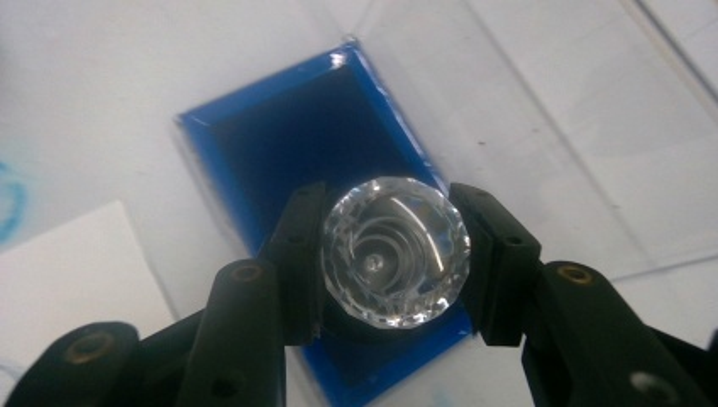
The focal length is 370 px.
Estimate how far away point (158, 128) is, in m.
0.16
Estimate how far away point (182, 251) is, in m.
0.15
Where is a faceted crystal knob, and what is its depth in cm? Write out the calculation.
Position in the image: (395, 241)
Endpoints: (395, 178), (395, 326)
Apparent size = 326 - 178 = 148 px
Physical size: about 3.4 cm
Depth = focal length * physical size / apparent size = 370 * 3.4 / 148 = 8.5 cm
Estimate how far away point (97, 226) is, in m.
0.15
